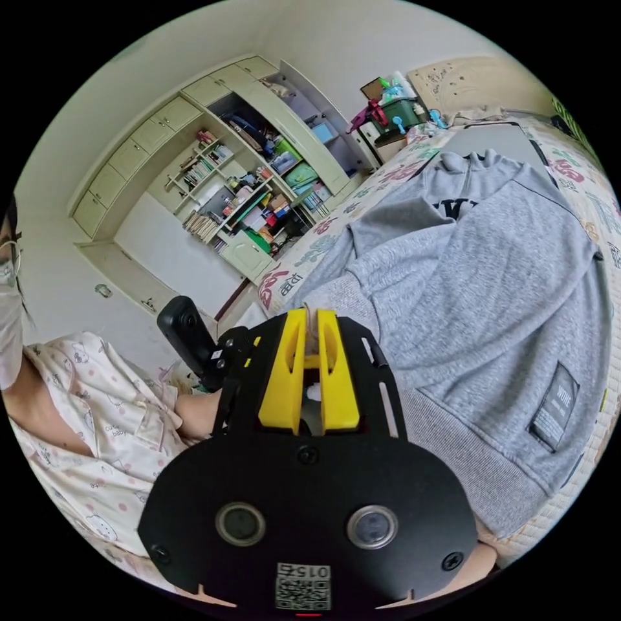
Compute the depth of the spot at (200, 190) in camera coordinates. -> About 2499 mm.
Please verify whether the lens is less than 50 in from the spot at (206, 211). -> No.
